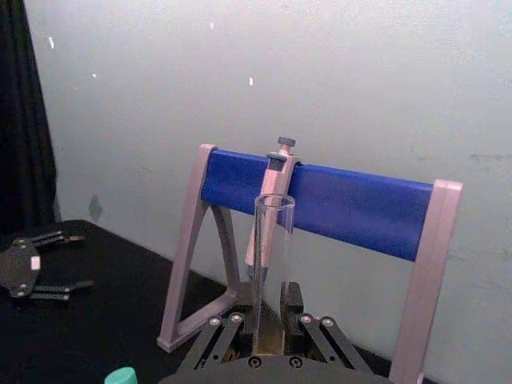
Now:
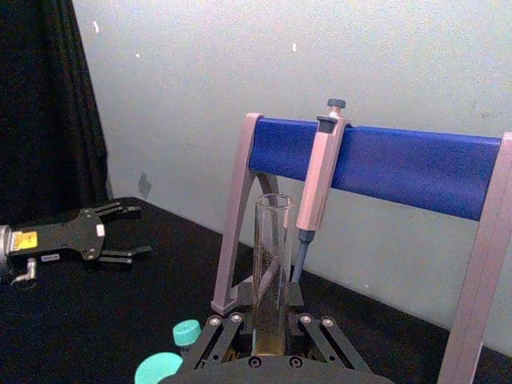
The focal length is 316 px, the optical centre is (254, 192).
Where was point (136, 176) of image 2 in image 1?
[87, 198]
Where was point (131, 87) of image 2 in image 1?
[85, 107]
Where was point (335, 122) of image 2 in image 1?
[284, 160]
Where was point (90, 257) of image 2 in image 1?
[20, 294]
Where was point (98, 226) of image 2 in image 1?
[33, 258]
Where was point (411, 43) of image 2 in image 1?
[357, 88]
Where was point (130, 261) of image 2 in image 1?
[66, 297]
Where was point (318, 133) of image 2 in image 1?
[267, 170]
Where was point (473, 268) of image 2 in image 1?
[409, 307]
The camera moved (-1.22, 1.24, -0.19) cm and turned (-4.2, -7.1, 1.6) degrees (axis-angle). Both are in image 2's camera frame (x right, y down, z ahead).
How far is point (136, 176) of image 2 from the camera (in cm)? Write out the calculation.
In image 1: (87, 198)
Lens distortion: small
With the camera's turn undone = (87, 198) rotated by (4.2, 7.1, -1.6) degrees = (134, 179)
Parallax in y = 179 - 176 = 3 px, too small to triangulate
Depth by eye ≈ 89.1 cm
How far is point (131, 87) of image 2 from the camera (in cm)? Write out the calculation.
In image 1: (85, 107)
Lens distortion: small
With the camera's turn undone = (85, 107) rotated by (4.2, 7.1, -1.6) degrees = (127, 91)
Parallax in x = 127 - 131 = -4 px, too small to triangulate
Depth by eye ≈ 78.4 cm
